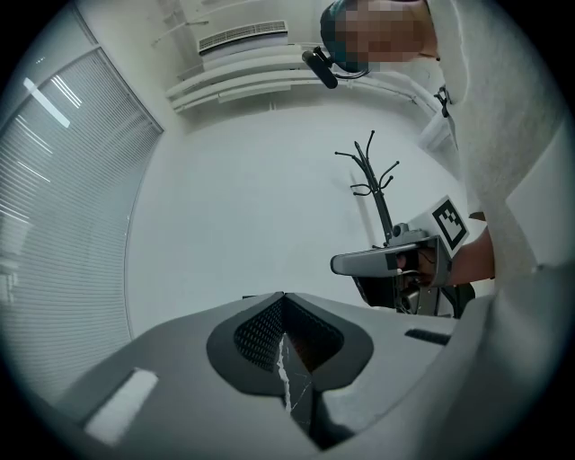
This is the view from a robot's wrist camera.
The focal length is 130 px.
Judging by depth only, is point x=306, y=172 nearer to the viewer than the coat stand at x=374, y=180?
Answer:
nope
